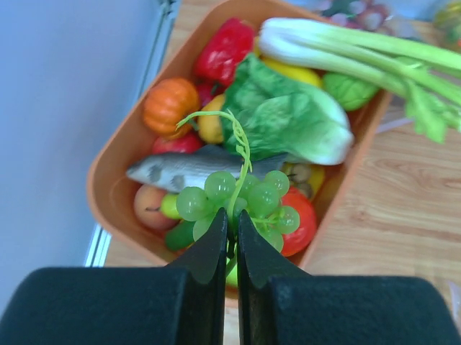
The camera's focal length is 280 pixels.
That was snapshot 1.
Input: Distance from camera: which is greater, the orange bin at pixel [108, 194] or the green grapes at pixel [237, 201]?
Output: The orange bin
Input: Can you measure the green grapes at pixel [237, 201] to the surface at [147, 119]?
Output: 25.0 cm
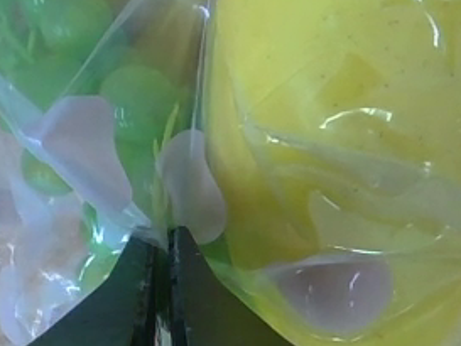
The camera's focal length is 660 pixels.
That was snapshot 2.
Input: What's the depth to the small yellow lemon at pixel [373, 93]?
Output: 13.7 cm
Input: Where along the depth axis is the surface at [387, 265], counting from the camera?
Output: 15.1 cm
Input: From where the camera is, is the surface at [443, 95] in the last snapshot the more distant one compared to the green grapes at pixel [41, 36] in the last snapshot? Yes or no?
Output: No
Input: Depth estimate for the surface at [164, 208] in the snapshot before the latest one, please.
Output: 36.9 cm
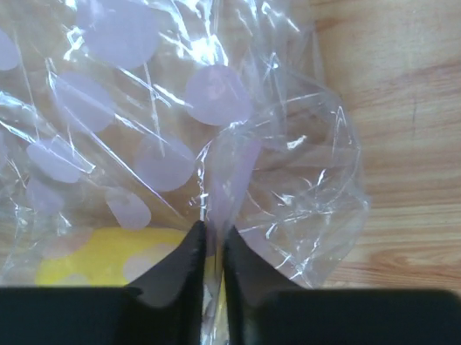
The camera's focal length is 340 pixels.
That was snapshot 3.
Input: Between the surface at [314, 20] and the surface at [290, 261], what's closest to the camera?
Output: The surface at [314, 20]
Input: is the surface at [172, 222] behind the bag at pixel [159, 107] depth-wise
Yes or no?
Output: Yes
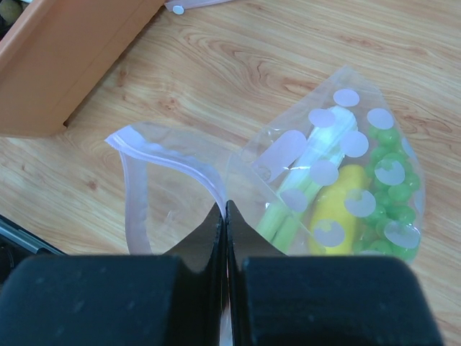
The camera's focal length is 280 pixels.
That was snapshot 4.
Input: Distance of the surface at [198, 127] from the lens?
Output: 39.0 cm
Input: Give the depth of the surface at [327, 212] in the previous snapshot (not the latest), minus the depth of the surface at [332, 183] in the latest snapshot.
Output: -13.9 cm
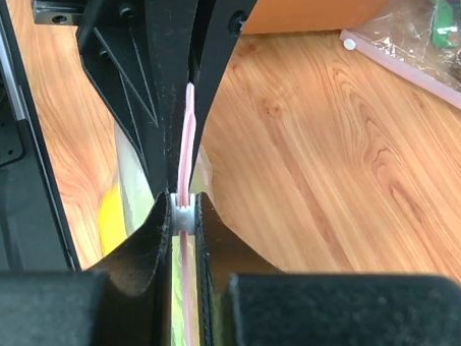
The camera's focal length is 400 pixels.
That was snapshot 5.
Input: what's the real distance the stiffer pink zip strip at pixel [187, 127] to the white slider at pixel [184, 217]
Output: 3.3 cm
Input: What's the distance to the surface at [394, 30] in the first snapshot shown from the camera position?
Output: 45.9 cm
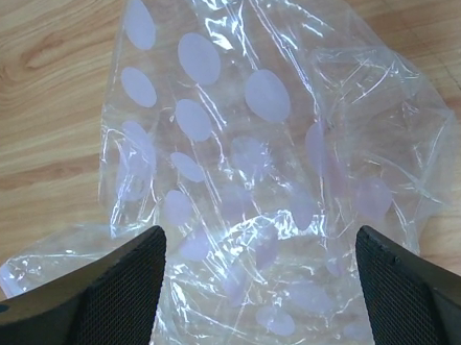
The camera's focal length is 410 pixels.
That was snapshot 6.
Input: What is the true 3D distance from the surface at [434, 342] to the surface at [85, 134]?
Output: 31.3 cm
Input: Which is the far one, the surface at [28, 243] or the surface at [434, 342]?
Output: The surface at [28, 243]
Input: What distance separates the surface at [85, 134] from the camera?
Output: 33.9 cm
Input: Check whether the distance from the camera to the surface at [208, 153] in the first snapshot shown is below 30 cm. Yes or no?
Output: No
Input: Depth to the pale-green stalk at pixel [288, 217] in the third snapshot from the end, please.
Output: 29.9 cm
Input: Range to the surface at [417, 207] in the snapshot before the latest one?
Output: 45.9 cm
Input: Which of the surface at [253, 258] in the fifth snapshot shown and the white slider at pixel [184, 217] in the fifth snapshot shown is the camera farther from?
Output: The white slider at pixel [184, 217] in the fifth snapshot shown
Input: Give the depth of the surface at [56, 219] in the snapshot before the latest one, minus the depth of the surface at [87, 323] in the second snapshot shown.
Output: 35.0 cm
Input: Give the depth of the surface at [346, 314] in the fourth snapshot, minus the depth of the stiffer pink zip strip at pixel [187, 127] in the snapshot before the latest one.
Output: -11.6 cm
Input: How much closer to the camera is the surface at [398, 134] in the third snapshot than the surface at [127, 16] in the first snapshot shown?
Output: 37.6 cm
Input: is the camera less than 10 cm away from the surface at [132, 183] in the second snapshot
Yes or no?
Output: No
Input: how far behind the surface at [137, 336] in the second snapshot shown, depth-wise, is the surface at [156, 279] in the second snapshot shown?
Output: 2.8 cm
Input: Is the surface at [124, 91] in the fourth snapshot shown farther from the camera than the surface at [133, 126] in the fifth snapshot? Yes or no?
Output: Yes
